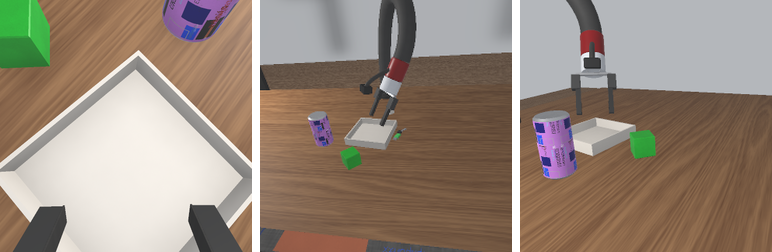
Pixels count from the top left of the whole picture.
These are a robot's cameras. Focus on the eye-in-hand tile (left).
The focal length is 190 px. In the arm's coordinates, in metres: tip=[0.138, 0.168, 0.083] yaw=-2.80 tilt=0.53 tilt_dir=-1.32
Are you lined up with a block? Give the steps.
Block: at (10, 32)
Going straight down, the gripper lands at: (124, 196)
Gap right in the image ≈ -0.091 m
Gap up in the image ≈ 0.130 m
Image right, in the arm's axes = (cos(yaw), sin(yaw)) = (cos(-2.80), sin(-2.80)) = (-0.942, -0.335)
Image up, in the arm's axes = (-sin(yaw), cos(yaw)) = (0.335, -0.942)
Move = gap right × image right + gap up × image up = -0.091 × (-0.942, -0.335) + 0.130 × (0.335, -0.942) = (0.129, -0.092) m
Target = tip + move = (0.138, 0.168) + (0.129, -0.092) = (0.267, 0.076) m
Length of the move = √(0.129² + (-0.092)²) = 0.158 m
Lined up (within 0.02 m)? 0.158 ≥ 0.02, so no
